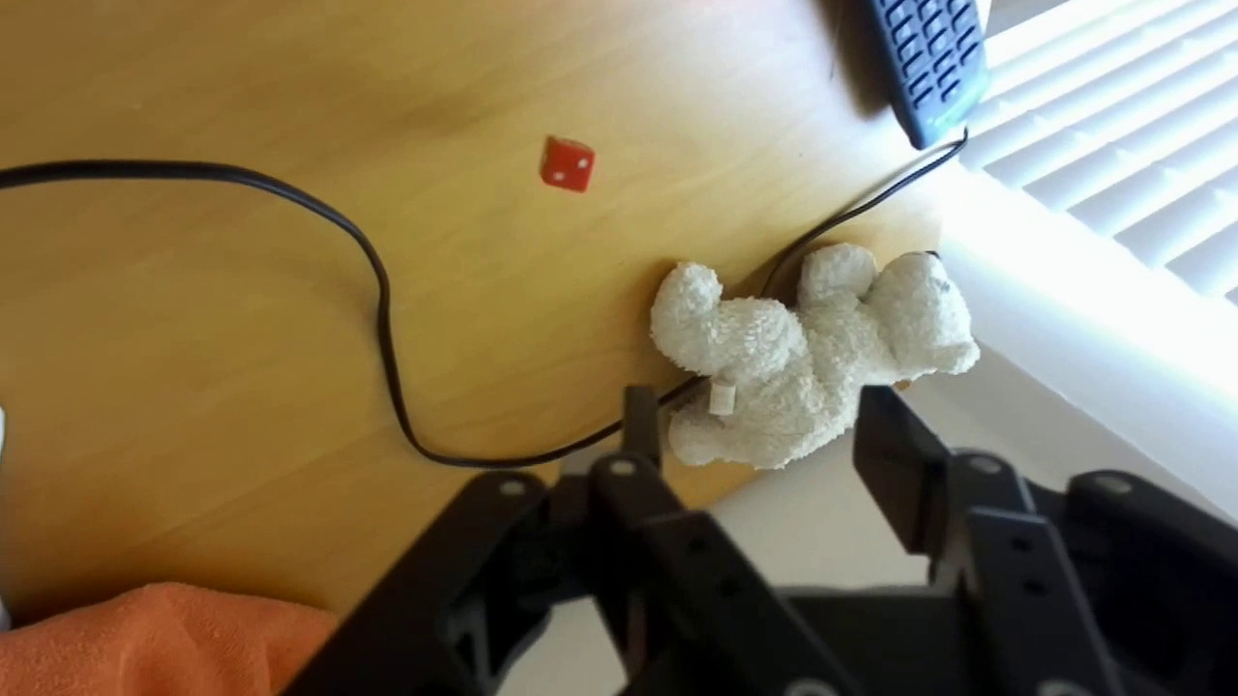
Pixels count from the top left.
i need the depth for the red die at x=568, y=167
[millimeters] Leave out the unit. 303
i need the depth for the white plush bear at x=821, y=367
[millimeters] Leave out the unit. 397
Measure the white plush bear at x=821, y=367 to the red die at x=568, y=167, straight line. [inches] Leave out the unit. 7.3
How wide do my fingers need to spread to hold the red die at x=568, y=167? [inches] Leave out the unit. 0.9
